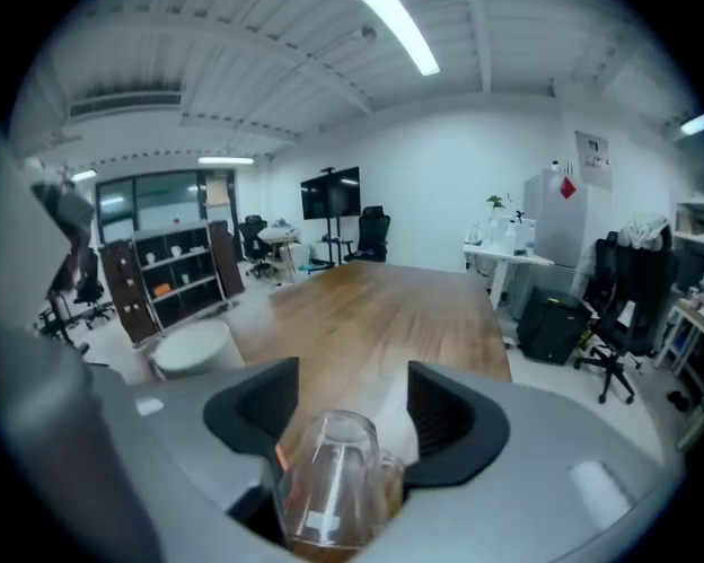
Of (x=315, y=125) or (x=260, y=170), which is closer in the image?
(x=315, y=125)

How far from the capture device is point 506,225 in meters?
0.91

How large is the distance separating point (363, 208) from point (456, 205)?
136.6 centimetres

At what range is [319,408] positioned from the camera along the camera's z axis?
0.18 meters

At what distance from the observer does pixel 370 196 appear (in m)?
2.48

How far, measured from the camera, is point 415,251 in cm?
236.9

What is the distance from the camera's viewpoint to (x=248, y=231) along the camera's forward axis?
2.57m

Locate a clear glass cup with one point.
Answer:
(332, 478)

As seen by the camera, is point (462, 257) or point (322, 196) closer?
point (462, 257)

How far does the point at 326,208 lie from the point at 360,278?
2.48 meters

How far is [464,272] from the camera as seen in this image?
2.10 m

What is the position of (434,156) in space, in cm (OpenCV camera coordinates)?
(110.3, -165.7, 182.5)

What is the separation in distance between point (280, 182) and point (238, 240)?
1761mm

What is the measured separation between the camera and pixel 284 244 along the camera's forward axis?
9.540 ft

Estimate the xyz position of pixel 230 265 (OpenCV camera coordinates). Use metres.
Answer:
(-1.326, -0.170, 1.628)

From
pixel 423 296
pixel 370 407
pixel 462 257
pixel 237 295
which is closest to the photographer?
pixel 370 407

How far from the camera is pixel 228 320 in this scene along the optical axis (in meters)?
0.37

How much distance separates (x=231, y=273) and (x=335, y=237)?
1.86 m
